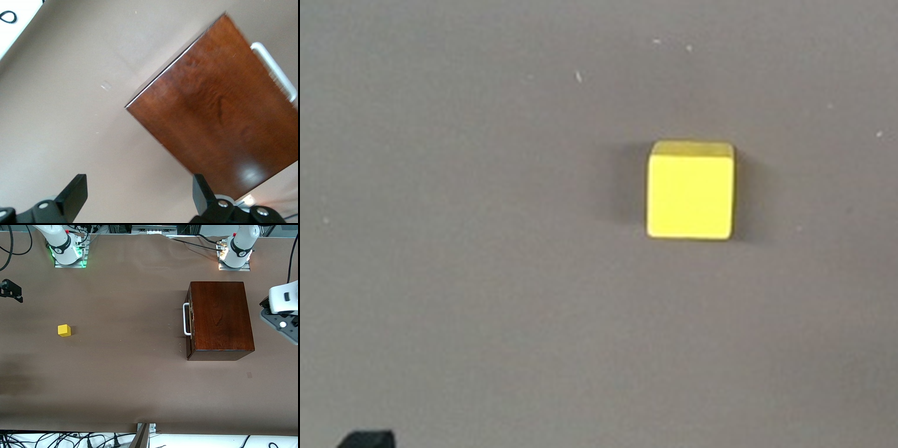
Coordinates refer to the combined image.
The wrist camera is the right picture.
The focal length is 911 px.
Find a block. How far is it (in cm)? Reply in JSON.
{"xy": [688, 191], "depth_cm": 53.2}
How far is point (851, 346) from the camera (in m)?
0.600
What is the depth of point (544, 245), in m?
0.592
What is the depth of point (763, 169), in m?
0.580
